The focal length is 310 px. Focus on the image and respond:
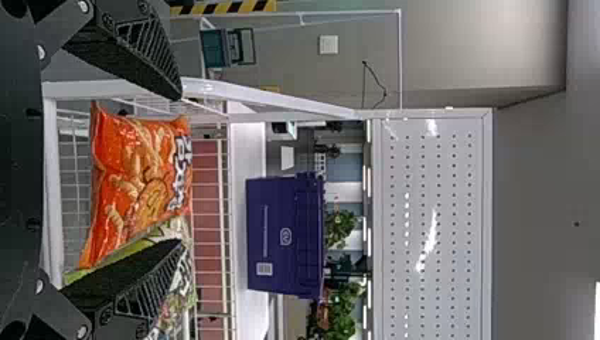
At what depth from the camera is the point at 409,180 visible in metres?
0.51

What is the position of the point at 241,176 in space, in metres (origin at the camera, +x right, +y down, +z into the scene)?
(-0.249, 0.032, 1.300)

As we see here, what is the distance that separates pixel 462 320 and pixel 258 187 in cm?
96.9

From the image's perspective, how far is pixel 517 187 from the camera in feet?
8.17

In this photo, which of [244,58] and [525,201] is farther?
[525,201]

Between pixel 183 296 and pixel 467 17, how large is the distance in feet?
7.74

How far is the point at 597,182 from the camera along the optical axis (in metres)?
1.75

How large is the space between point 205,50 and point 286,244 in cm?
113.7

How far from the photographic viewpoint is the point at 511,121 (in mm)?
2574

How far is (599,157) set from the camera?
5.707 feet

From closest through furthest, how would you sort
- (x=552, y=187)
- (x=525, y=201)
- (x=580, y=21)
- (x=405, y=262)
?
(x=405, y=262)
(x=580, y=21)
(x=552, y=187)
(x=525, y=201)

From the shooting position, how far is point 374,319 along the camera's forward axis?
1.719ft

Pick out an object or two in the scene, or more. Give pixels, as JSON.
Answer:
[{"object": "orange bag", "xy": [135, 184]}]

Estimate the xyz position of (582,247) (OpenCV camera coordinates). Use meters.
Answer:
(1.722, 0.479, 1.853)

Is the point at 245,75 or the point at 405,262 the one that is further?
the point at 245,75

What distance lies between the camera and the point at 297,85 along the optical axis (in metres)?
2.20

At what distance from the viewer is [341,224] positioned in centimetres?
956.1

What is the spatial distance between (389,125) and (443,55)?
1.88 meters
